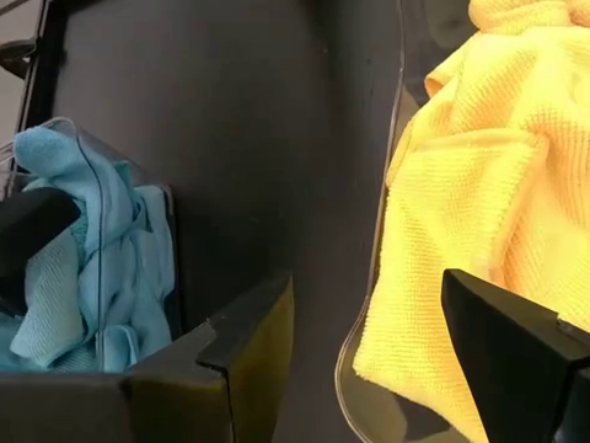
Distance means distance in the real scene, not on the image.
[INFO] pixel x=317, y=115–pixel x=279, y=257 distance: 0.124 metres
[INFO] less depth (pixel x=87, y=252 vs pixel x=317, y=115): pixel x=87, y=252
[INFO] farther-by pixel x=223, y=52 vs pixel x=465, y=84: 0.270 metres
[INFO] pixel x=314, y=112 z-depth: 0.340 metres
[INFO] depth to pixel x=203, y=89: 0.416 metres
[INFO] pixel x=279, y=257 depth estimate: 0.316 metres
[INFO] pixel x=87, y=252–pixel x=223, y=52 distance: 0.254 metres
